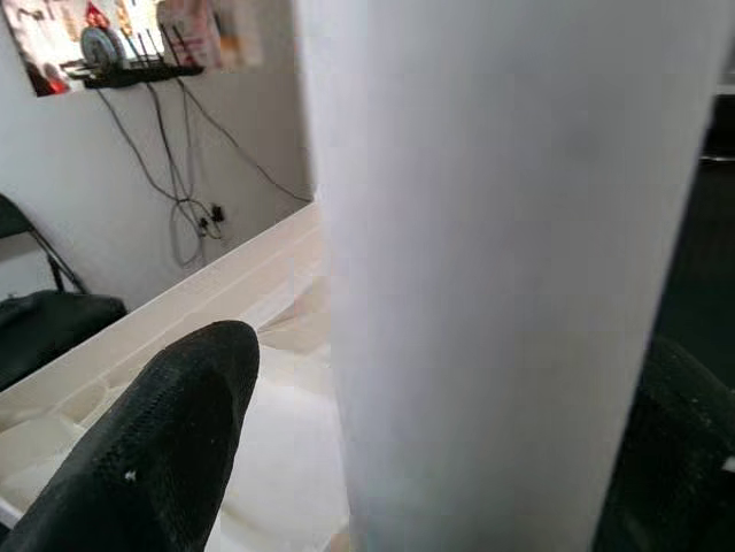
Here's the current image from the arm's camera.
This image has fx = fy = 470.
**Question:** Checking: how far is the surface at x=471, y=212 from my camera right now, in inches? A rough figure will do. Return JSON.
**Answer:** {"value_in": 2}

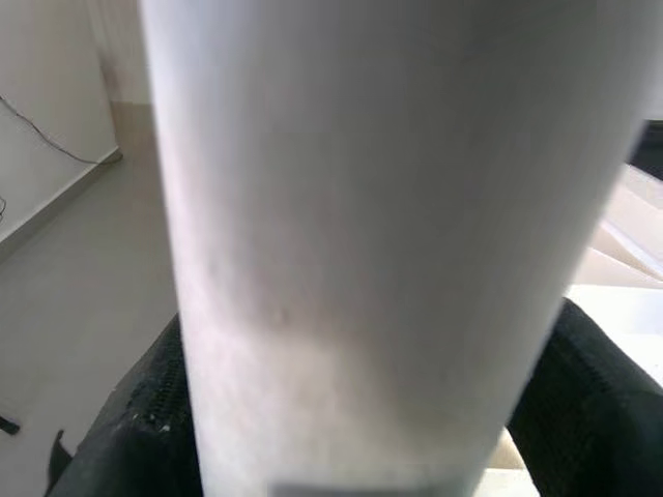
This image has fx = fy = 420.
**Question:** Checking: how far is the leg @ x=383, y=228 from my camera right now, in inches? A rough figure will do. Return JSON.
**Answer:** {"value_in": 2}

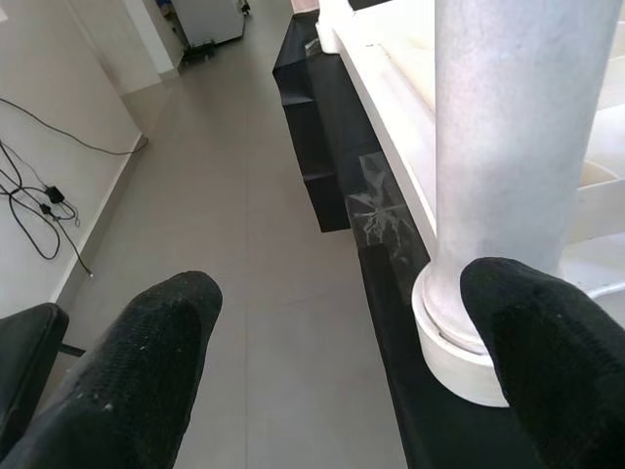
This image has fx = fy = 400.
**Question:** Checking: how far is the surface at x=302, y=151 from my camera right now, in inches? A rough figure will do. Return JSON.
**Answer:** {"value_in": 33}

